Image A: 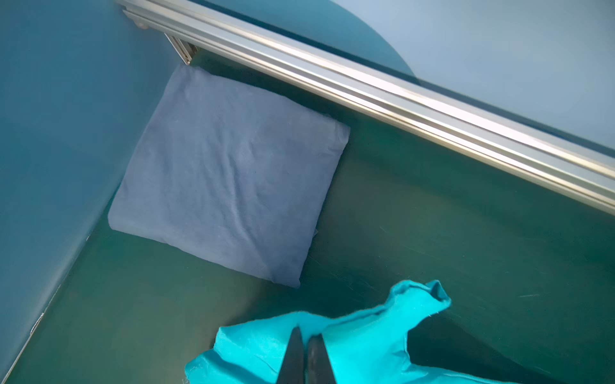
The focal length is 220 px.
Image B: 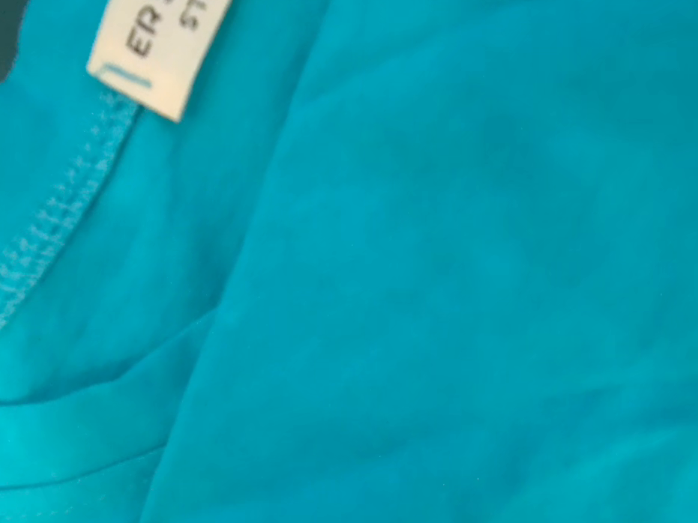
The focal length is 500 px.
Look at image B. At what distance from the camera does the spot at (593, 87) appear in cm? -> 9 cm
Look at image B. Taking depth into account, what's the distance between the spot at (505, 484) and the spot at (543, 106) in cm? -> 6 cm
